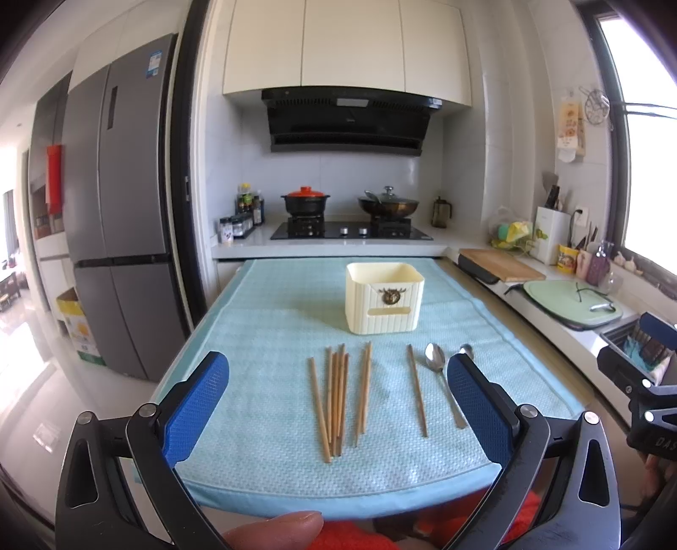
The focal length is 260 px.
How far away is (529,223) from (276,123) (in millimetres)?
1358

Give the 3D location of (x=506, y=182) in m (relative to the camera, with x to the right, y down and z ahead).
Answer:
(0.868, -0.497, 1.063)

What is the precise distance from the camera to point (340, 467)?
0.901 feet

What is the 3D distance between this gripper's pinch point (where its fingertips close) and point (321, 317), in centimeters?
51.9

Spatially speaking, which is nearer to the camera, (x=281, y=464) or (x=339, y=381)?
(x=281, y=464)

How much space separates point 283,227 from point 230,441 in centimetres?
117.8

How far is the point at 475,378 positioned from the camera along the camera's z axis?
86 mm

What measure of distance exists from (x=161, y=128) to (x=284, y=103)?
61.8 centimetres

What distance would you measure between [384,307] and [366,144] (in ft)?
3.791

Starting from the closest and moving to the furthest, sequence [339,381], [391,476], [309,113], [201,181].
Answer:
[391,476] → [339,381] → [201,181] → [309,113]

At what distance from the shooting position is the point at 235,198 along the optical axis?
4.370ft

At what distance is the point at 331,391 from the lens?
410 mm

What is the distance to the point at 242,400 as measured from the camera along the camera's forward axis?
0.381 metres

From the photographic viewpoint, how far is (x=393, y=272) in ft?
2.129

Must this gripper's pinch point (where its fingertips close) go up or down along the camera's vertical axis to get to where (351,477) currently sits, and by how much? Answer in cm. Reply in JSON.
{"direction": "down", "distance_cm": 21.4}

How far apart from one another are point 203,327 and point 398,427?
0.494m

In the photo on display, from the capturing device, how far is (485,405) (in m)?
0.074

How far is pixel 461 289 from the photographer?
80.5 cm

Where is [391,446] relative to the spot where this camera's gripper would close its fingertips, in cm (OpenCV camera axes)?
(7.6, 19.5, 17.2)

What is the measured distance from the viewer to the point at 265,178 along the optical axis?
57.52 inches

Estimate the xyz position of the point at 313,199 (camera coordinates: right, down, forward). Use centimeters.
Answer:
(-11.0, -39.0, 121.2)

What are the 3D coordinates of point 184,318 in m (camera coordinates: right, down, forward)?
(-0.709, 0.180, 1.068)

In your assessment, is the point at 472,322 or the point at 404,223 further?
the point at 404,223

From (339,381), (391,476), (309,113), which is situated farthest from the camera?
(309,113)

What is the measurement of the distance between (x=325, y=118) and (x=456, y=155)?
77.7 centimetres

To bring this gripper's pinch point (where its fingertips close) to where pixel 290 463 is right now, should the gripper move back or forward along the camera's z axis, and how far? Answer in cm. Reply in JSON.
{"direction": "forward", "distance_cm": 14.7}

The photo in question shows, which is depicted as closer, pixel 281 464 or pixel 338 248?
pixel 281 464
